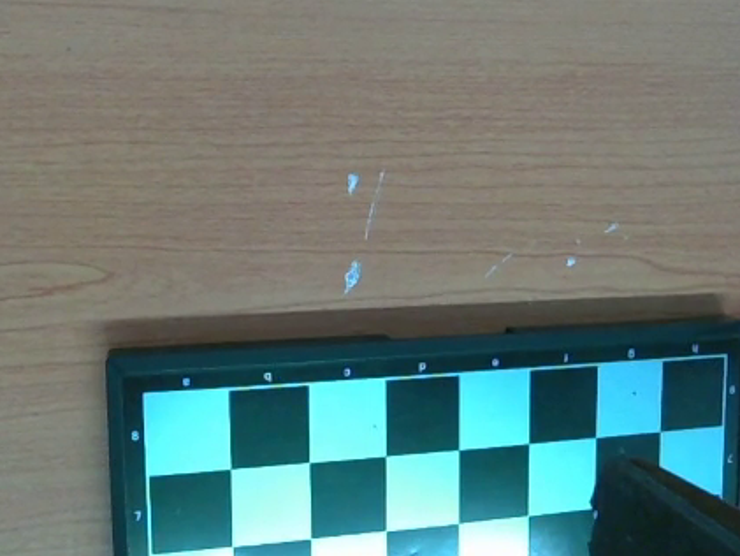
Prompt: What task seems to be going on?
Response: It's unclear, but a gripper may be working over a chessboard with no pieces in view.

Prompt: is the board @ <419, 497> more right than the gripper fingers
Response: Yes

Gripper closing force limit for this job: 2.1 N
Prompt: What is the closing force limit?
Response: 2.1 N

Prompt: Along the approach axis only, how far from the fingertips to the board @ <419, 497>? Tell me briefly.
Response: The remaining forward travel before the fingers are even with the board @ <419, 497> is 142 millimeters.

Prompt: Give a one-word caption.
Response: Chessboard

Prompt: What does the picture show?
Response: Part of a dark-framed checkered board with letters and numbers along its edges lies on a scratched wood-grain surface, with a dark object at the lower right.

